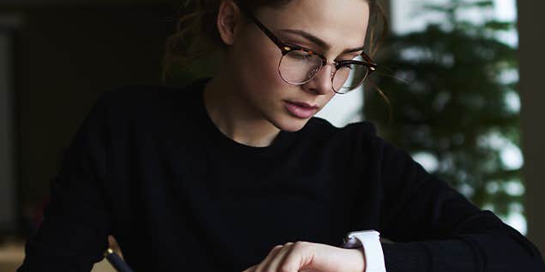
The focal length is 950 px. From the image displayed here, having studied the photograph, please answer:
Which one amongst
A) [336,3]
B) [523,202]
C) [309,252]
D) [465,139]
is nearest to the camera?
[309,252]

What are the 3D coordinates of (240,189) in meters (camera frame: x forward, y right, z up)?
(1.32, -0.05, -0.07)

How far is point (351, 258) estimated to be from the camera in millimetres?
1049

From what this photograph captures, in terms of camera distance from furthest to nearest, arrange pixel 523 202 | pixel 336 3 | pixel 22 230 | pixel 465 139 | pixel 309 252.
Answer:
pixel 22 230, pixel 465 139, pixel 523 202, pixel 336 3, pixel 309 252

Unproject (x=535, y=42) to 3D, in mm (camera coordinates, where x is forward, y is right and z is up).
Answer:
(3094, 852, 305)

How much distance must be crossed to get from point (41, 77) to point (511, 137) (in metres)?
6.47

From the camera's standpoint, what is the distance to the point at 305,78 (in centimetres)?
122

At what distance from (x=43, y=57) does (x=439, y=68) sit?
639cm

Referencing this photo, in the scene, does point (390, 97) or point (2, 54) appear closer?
point (390, 97)

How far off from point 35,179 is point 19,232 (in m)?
0.54

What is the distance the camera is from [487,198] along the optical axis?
3873 mm

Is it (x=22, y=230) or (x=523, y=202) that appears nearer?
(x=523, y=202)

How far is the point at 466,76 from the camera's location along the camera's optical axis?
375 cm

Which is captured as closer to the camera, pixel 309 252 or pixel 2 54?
pixel 309 252

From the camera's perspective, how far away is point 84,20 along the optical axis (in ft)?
31.4

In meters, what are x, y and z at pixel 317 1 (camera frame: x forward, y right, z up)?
(1.23, 0.06, 0.17)

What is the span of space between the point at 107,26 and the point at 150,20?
1.42 ft

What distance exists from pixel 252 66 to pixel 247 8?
8 cm

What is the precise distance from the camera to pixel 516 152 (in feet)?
13.7

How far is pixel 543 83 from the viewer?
3.05 m

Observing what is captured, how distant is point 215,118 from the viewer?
1.39 meters

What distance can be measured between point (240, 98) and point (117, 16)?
8.47 m

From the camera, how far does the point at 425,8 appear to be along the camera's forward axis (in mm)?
3794
